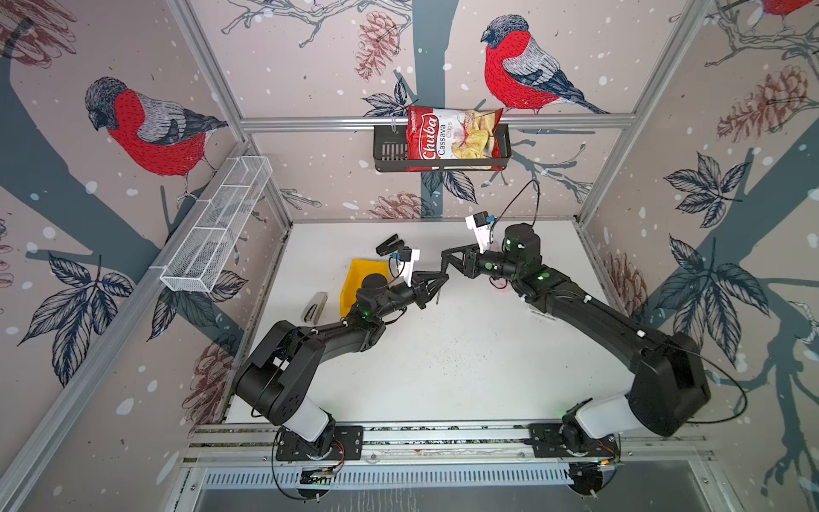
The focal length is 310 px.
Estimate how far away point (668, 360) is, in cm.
42.2
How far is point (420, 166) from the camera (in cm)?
91.6
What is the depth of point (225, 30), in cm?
78.0
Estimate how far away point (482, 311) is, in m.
0.977
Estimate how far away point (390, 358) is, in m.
0.882
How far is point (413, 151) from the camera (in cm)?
91.2
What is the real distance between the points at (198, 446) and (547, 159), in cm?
130.3
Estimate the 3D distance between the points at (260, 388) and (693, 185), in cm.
100.9
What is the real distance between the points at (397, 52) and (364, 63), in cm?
9.7
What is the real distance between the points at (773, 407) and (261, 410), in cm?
92.3
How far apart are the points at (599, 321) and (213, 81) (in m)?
1.069
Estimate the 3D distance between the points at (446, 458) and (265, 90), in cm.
108.6
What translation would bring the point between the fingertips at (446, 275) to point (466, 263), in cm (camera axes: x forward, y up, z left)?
-7.3, 3.4, -3.9
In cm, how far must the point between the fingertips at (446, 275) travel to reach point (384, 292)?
19.4
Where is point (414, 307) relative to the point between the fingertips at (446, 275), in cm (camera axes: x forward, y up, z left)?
20.2, -12.2, 8.4
